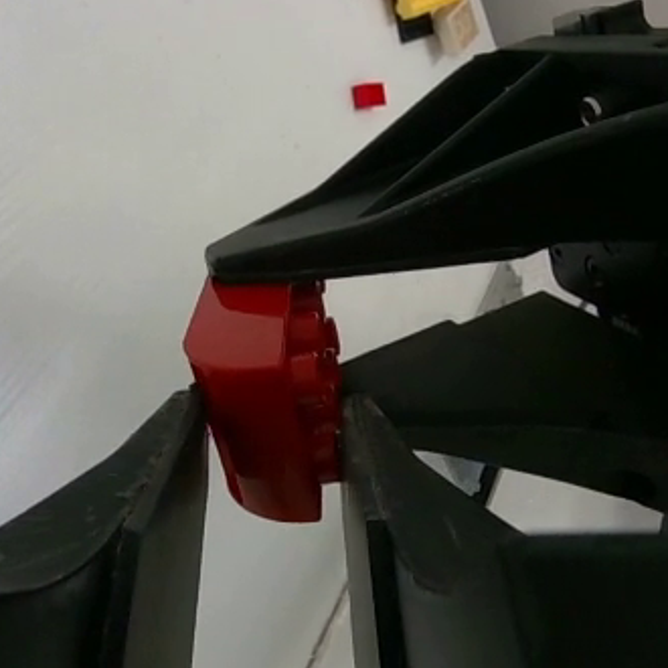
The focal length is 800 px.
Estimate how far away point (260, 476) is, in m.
0.14
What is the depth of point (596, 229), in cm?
12.3
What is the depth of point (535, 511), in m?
0.75
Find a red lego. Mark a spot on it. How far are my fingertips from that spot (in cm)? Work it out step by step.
Where the fingertips would meet: at (273, 411), depth ~ 14.9 cm
Red lego: at (262, 413), depth ~ 13.5 cm
Forward = object depth - fingertip depth = 13.5 - 14.9 = -1.4 cm
Right of the fingertips ~ -0.1 cm
Down from the fingertips ~ -0.1 cm
Straight-line distance = sqrt(forward**2 + right**2 + down**2) = sqrt((-1.4)**2 + (-0.1)**2 + (-0.1)**2) = 1.4 cm
